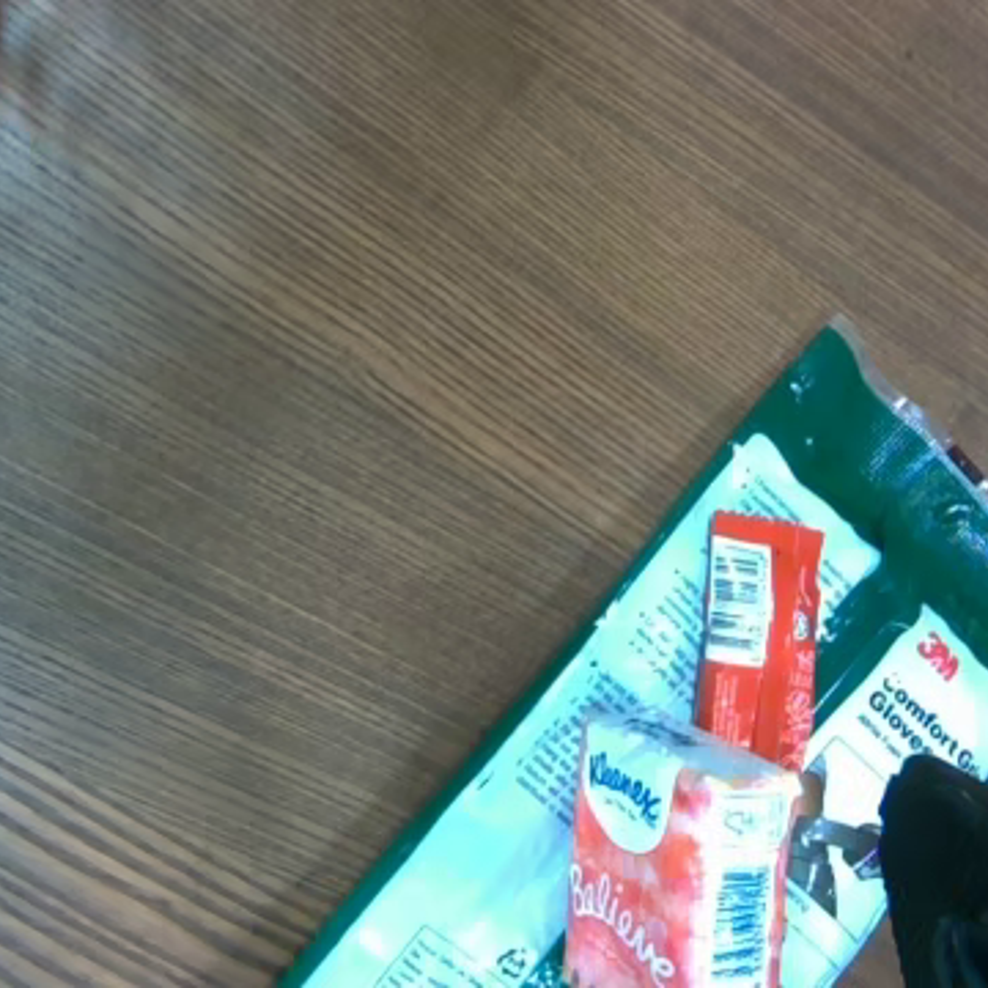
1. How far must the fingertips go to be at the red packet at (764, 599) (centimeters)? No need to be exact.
16 cm
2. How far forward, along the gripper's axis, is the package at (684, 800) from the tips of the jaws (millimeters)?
71 mm
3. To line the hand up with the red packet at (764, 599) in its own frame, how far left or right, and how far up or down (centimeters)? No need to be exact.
9 cm right, then 5 cm down
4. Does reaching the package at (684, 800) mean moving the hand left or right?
right
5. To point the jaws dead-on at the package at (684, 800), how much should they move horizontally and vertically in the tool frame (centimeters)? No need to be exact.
5 cm right, then 7 cm down
